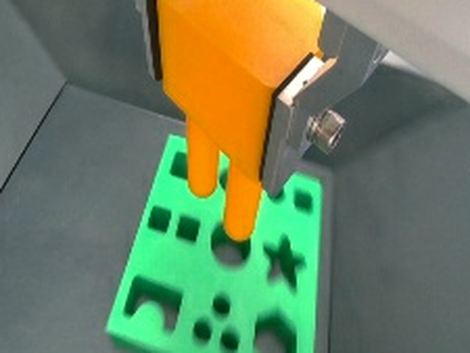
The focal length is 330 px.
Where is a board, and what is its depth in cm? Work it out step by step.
Pixel: (172, 287)
Edges: (135, 240), (316, 300)
Size in the image = √((316 - 135)² + (300 - 240)²) = 191 px
True size ≈ 22.8 cm
Distance from the camera = focal length × true size / size in the image = 330 × 22.8 / 191 = 39.4 cm
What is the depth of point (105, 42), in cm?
54.3
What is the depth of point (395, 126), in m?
0.47
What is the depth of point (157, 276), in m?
0.39
